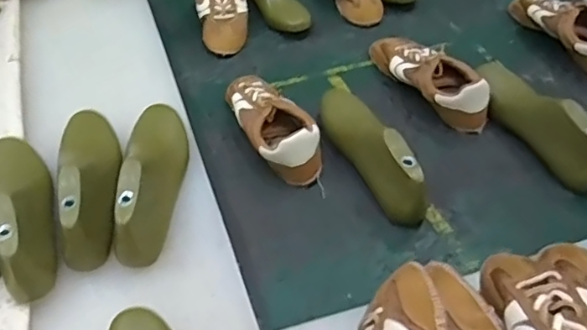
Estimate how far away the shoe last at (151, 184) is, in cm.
65.0
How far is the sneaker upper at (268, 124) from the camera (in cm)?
77.3
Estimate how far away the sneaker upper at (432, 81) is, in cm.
83.0
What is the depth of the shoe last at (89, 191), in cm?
65.0
